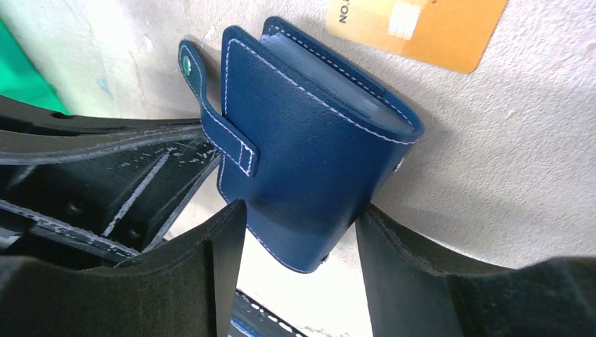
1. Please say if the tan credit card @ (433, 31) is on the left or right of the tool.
right
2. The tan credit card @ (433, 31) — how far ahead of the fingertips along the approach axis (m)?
approx. 0.013 m
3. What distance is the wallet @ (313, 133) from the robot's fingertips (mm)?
approx. 54 mm
